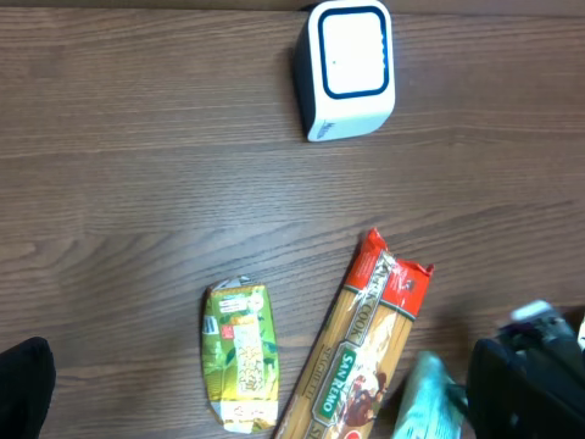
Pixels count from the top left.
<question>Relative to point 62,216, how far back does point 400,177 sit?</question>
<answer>4.1 inches</answer>
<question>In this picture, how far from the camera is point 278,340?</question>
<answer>16.3 inches</answer>
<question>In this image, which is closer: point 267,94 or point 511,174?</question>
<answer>point 267,94</answer>
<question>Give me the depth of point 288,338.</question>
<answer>16.4 inches</answer>
